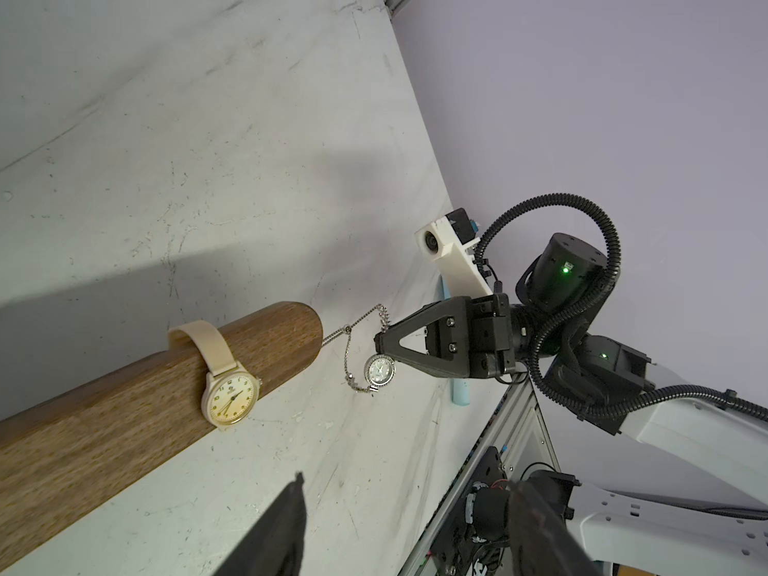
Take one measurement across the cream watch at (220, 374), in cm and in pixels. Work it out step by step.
Actual size ≈ 6.2 cm
Opposite edges: (194, 321), (242, 418)
Size in pixels = √((242 - 194)² + (418 - 321)²) = 108 px
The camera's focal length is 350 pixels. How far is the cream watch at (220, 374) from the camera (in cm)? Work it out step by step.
Distance from the camera = focal length · actual size / size in pixels = 350 · 6.2 / 108 = 20.1 cm
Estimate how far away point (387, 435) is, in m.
0.415
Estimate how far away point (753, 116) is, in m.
0.447
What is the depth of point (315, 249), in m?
0.384
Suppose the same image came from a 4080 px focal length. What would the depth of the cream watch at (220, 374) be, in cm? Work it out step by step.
Distance from the camera = focal length · actual size / size in pixels = 4080 · 6.2 / 108 = 234.2 cm
